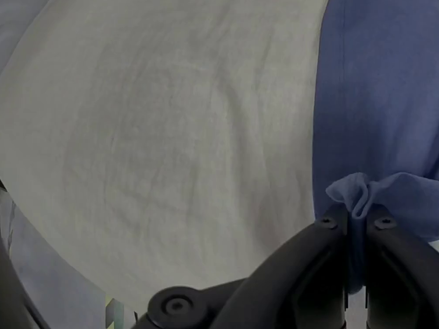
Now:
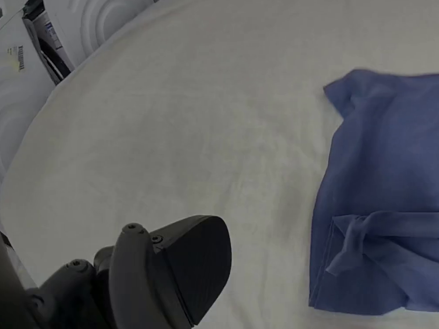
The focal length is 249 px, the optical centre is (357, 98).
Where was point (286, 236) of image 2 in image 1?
[296, 15]
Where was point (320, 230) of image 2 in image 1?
[333, 8]
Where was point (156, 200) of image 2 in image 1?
[153, 18]
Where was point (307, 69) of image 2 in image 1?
out of view
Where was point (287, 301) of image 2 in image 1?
[291, 68]
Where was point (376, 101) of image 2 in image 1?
out of view
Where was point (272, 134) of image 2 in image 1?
out of view
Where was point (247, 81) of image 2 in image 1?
out of view
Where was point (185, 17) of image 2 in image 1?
out of view
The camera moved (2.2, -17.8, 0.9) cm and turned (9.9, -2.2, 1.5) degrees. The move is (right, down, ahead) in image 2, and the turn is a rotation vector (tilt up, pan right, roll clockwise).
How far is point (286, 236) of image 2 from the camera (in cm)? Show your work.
Same point in image 1: (296, 15)
Lens distortion: too large to triangulate
Depth by eye ≈ 22.2 cm
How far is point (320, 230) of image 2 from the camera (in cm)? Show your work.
Same point in image 1: (333, 8)
Lens distortion: too large to triangulate
Depth by eye ≈ 22.7 cm
